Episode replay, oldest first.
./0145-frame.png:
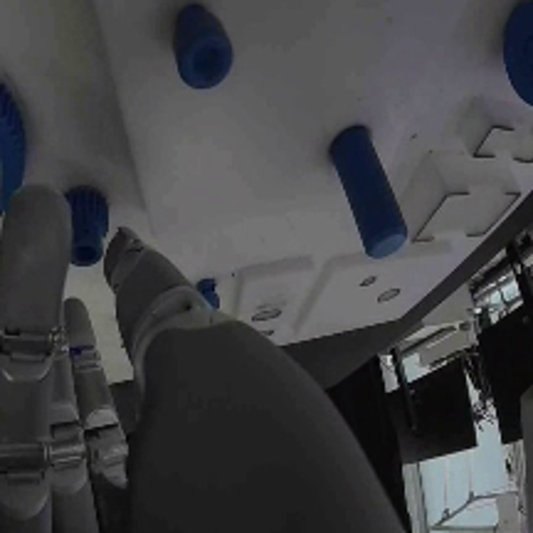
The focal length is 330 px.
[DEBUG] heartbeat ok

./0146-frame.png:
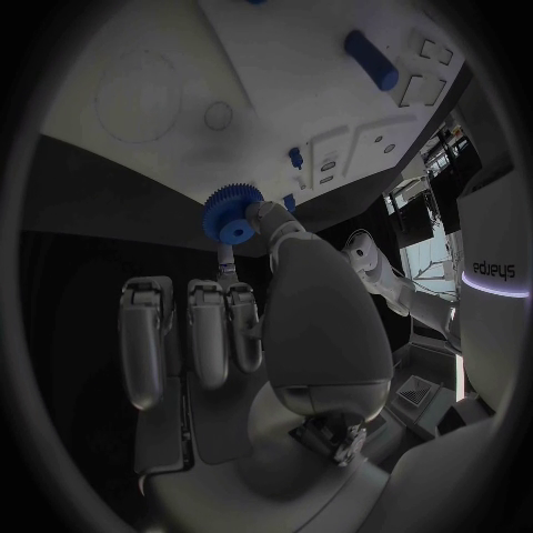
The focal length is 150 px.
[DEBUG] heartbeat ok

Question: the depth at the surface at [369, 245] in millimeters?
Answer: 302 mm

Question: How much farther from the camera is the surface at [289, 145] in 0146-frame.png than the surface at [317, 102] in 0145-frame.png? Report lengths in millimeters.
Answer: 39 mm

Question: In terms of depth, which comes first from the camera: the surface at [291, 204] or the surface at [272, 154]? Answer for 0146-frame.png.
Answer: The surface at [272, 154]

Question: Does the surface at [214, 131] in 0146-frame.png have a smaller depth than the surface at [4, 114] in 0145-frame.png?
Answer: No

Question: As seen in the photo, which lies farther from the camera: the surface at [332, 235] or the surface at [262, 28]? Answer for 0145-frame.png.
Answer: The surface at [332, 235]

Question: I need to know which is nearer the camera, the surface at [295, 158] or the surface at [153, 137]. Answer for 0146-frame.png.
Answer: The surface at [153, 137]

